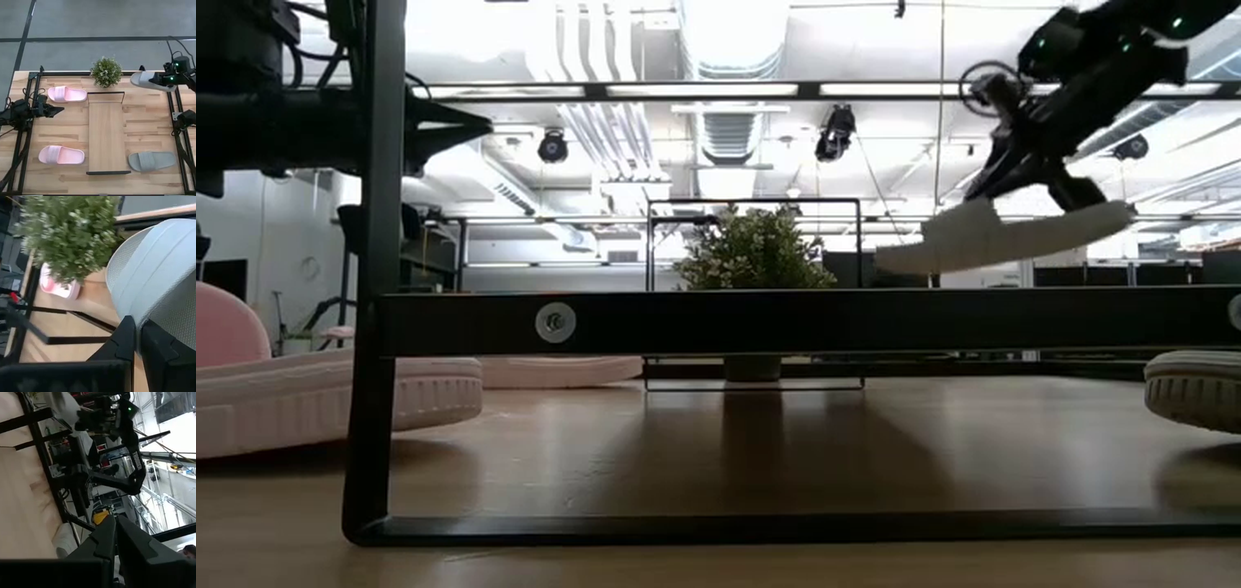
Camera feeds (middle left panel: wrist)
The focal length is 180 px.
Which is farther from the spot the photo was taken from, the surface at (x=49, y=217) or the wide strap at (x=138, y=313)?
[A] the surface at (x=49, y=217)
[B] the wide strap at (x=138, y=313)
[A]
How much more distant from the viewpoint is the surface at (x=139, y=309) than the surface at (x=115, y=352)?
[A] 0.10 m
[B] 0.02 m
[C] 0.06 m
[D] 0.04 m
[D]
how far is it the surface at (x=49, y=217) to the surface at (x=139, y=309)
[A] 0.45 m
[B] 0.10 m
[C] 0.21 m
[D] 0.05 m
[C]
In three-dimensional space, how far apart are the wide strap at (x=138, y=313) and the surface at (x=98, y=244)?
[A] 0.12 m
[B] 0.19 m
[B]
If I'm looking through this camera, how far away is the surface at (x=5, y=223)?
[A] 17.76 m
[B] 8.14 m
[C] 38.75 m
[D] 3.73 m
[D]
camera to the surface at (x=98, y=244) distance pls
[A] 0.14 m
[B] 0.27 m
[B]
